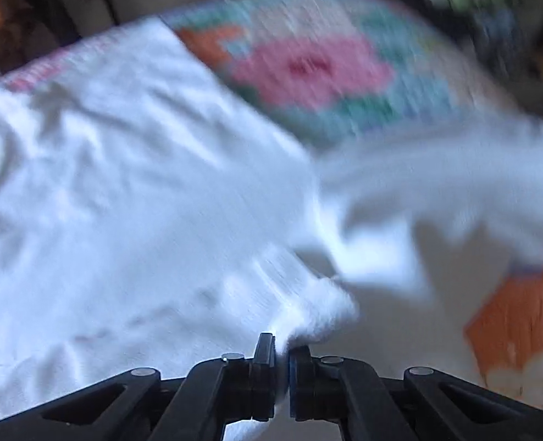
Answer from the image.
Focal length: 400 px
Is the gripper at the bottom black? Yes, the gripper at the bottom is black.
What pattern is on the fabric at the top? A floral pattern
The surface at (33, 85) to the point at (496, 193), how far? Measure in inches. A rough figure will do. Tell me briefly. roughly 24 in
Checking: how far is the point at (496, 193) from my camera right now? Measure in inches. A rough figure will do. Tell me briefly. 9 in from the camera.
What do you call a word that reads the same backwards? A palindrome
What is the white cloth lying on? A colourful patterned fabric surface
